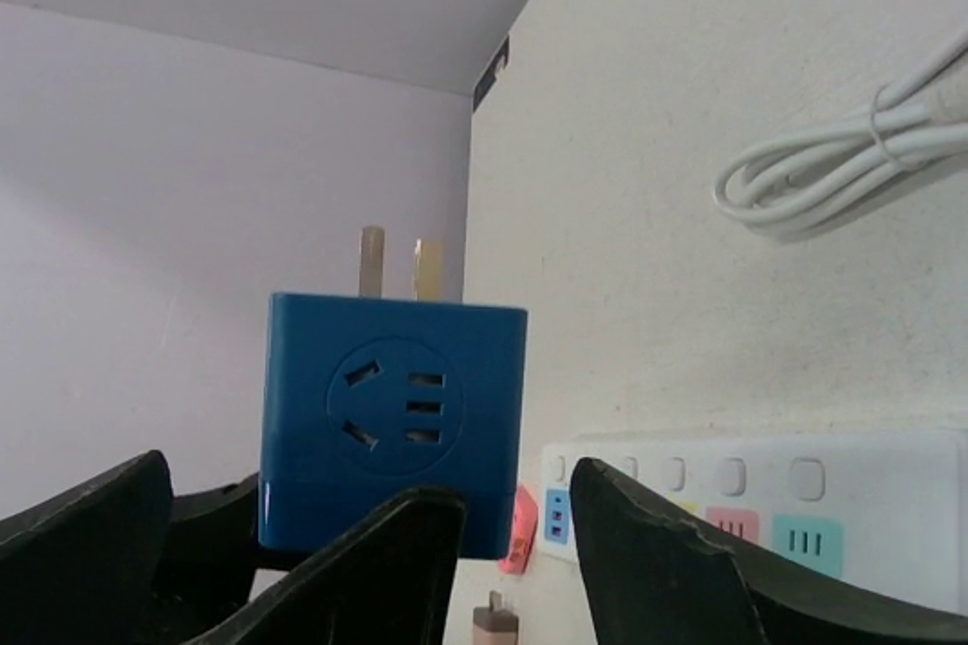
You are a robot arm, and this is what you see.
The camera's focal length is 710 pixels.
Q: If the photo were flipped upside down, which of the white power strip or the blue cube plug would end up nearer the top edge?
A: the white power strip
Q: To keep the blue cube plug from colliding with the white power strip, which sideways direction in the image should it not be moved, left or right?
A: right
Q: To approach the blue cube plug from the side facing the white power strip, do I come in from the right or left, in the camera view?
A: right
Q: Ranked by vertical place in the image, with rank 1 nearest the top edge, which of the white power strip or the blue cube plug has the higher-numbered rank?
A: the white power strip
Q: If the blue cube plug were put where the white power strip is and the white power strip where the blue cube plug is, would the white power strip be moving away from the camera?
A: no
